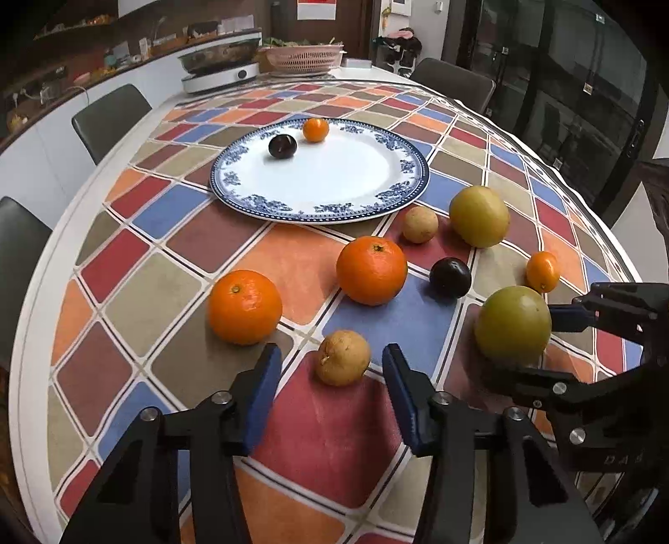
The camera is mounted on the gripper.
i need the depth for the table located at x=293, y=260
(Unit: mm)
170mm
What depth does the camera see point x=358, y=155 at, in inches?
9.9in
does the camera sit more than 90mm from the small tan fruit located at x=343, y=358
Yes
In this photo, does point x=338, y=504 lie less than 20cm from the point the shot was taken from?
Yes
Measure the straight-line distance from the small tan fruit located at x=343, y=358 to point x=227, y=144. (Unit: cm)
30.6cm
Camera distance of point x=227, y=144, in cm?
27.8cm
